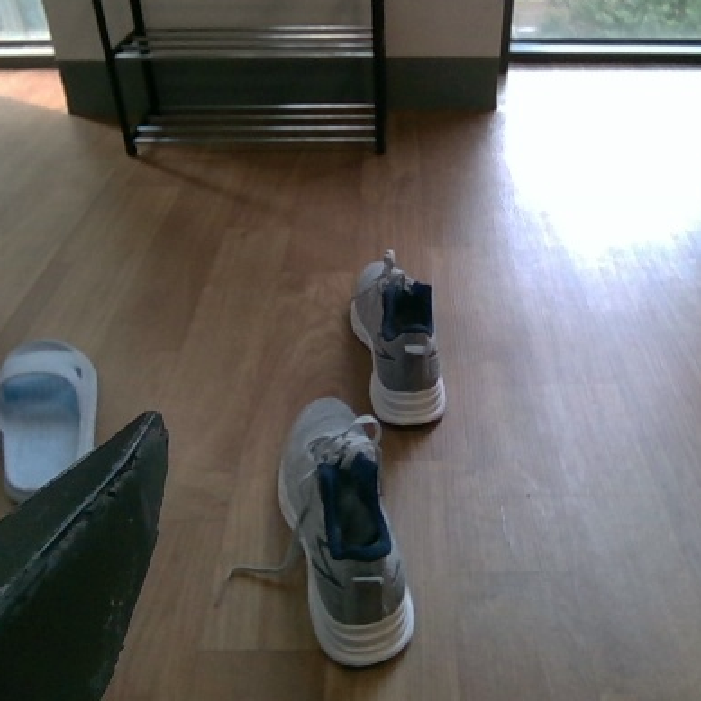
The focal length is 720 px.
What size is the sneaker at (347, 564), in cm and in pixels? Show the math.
Actual size ≈ 23.8 cm
Edge pixels: (317, 401), (366, 663)
Apparent size = √((366 − 317)² + (663 − 401)²) = 267 px
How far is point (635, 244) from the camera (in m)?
1.155
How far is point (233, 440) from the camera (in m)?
0.799
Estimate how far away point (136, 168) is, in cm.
136.7
